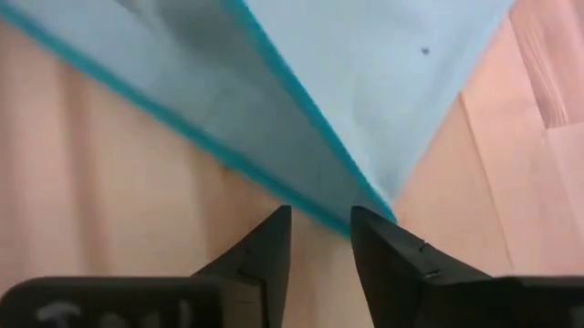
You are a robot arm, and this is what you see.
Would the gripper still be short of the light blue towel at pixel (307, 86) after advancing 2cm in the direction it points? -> yes
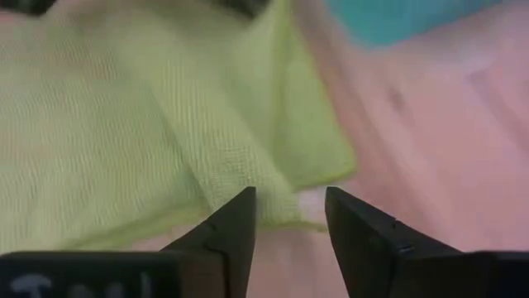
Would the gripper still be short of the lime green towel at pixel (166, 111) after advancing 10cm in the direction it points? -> no
